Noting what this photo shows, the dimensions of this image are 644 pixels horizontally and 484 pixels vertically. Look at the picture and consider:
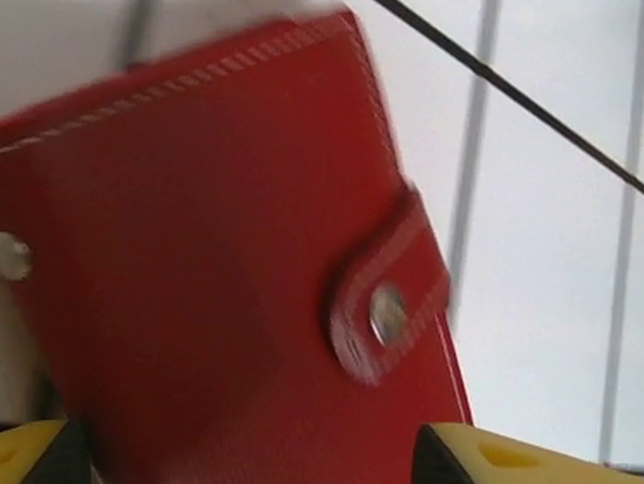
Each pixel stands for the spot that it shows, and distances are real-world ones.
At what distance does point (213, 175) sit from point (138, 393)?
0.03 meters

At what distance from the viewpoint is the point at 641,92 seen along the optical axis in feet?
0.85

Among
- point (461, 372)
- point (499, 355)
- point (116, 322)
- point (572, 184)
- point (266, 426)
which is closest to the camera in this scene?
point (116, 322)

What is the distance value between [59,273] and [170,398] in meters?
0.03

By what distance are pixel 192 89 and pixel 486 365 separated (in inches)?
4.75

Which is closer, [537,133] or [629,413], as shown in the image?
[537,133]

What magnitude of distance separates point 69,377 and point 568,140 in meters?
0.18

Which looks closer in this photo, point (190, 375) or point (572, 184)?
point (190, 375)

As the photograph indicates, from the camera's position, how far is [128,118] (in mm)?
91

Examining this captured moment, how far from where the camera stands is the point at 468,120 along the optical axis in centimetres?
17.9

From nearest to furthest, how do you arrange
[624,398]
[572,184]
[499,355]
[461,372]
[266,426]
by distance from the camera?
[266,426], [461,372], [499,355], [572,184], [624,398]

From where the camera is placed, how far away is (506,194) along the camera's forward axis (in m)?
0.19

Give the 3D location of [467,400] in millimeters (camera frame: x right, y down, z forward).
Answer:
(33, 36, 164)

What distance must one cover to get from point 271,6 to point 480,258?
0.09 m

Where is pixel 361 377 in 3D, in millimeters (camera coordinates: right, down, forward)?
(7, 25, 129)

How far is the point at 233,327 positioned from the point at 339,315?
23 millimetres

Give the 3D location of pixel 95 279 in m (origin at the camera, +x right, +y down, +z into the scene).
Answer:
(-0.030, 0.005, 0.088)

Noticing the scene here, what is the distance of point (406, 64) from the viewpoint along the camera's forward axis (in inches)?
6.31

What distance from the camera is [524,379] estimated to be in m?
0.20

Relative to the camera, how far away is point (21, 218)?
0.272ft

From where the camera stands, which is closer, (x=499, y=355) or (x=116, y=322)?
(x=116, y=322)

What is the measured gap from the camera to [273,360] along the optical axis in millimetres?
112

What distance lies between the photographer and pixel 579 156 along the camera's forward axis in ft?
0.74
